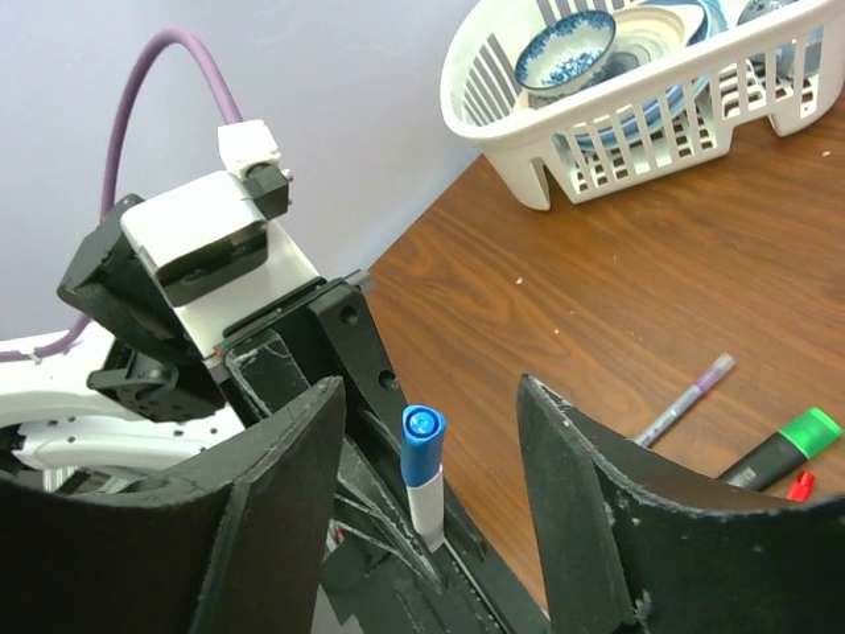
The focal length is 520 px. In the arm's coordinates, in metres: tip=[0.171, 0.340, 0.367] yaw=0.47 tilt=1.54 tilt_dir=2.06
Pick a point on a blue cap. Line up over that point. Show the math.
Blue cap: pixel (424, 423)
Where the gripper would land: (656, 593)
Gap right in the picture: about 0.000 m
Gap up in the picture: about -0.011 m, ignoring height (the point only appears above the landing spot because of the viewpoint)
Picture right, in the arm's axes = (cos(yaw), sin(yaw)) = (cos(0.47), sin(0.47)) = (0.892, 0.453)
Picture up, in the arm's axes = (-sin(yaw), cos(yaw)) = (-0.453, 0.892)
Move = gap right * picture right + gap up * picture up = 0.000 * (0.892, 0.453) + (-0.011) * (-0.453, 0.892) = (0.005, -0.010) m
New position = tip + move = (0.171, 0.340) + (0.005, -0.010) = (0.176, 0.330) m
Length of the move = sqrt(0.005^2 + (-0.010)^2) = 0.011 m
Lined up already (within 0.02 m)? 0.011 < 0.02, so yes
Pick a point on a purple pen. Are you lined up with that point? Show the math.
Purple pen: pixel (720, 369)
Where the gripper would land: (656, 593)
Gap right in the picture: about 0.096 m
Gap up in the picture: about 0.162 m
Picture right, in the arm's axes = (cos(yaw), sin(yaw)) = (cos(0.47), sin(0.47)) = (0.892, 0.453)
Picture up, in the arm's axes = (-sin(yaw), cos(yaw)) = (-0.453, 0.892)
Move = gap right * picture right + gap up * picture up = 0.096 * (0.892, 0.453) + 0.162 * (-0.453, 0.892) = (0.012, 0.188) m
New position = tip + move = (0.171, 0.340) + (0.012, 0.188) = (0.183, 0.528) m
Length of the move = sqrt(0.012^2 + 0.188^2) = 0.188 m
Lined up (within 0.02 m)? 0.188 >= 0.02, so no
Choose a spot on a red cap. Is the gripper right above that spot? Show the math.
Red cap: pixel (802, 488)
Where the gripper would land: (656, 593)
Gap right in the picture: about 0.117 m
Gap up in the picture: about 0.056 m
Picture right, in the arm's axes = (cos(yaw), sin(yaw)) = (cos(0.47), sin(0.47)) = (0.892, 0.453)
Picture up, in the arm's axes = (-sin(yaw), cos(yaw)) = (-0.453, 0.892)
Move = gap right * picture right + gap up * picture up = 0.117 * (0.892, 0.453) + 0.056 * (-0.453, 0.892) = (0.079, 0.103) m
New position = tip + move = (0.171, 0.340) + (0.079, 0.103) = (0.250, 0.443) m
Length of the move = sqrt(0.079^2 + 0.103^2) = 0.130 m
Lined up (within 0.02 m)? 0.130 >= 0.02, so no
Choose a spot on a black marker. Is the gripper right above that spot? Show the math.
Black marker: pixel (813, 429)
Where the gripper would land: (656, 593)
Gap right in the picture: about 0.140 m
Gap up in the picture: about 0.094 m
Picture right, in the arm's axes = (cos(yaw), sin(yaw)) = (cos(0.47), sin(0.47)) = (0.892, 0.453)
Picture up, in the arm's axes = (-sin(yaw), cos(yaw)) = (-0.453, 0.892)
Move = gap right * picture right + gap up * picture up = 0.140 * (0.892, 0.453) + 0.094 * (-0.453, 0.892) = (0.082, 0.147) m
New position = tip + move = (0.171, 0.340) + (0.082, 0.147) = (0.253, 0.487) m
Length of the move = sqrt(0.082^2 + 0.147^2) = 0.168 m
Lined up (within 0.02 m)? 0.168 >= 0.02, so no
